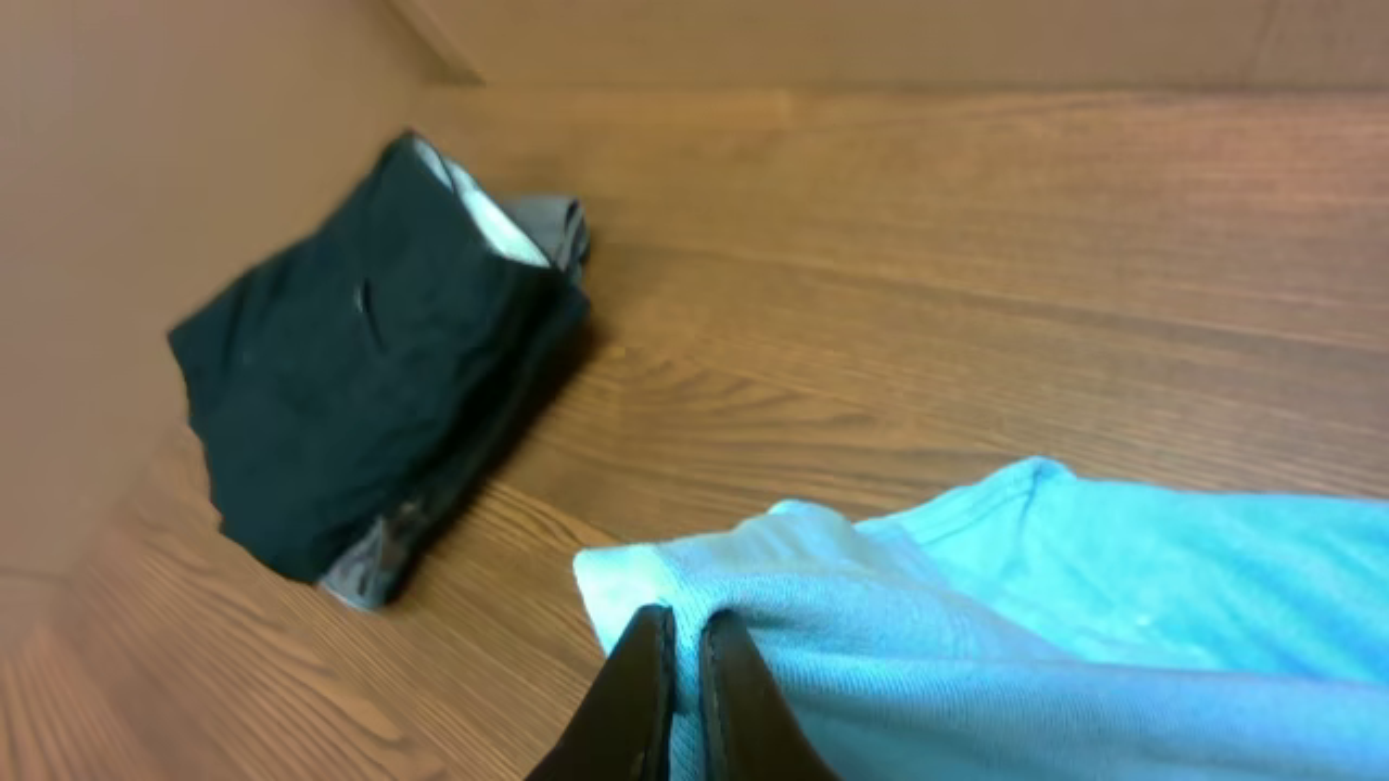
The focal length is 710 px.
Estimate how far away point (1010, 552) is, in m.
0.321
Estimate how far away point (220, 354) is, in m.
0.528
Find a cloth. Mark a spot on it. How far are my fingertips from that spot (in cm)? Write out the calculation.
Where the fingertips would meet: pixel (686, 646), depth ≈ 9.5 cm
Cloth: pixel (363, 356), depth ≈ 45.5 cm
Forward = object depth - fingertip depth = 45.5 - 9.5 = 36.0 cm
Right of the fingertips ≈ -21.0 cm
Down from the fingertips ≈ -5.5 cm
Straight-line distance = √(forward² + right² + down²) = √(36.0² + (-21.0)² + (-5.5)²) = 42.0 cm
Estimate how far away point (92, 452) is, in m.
0.646
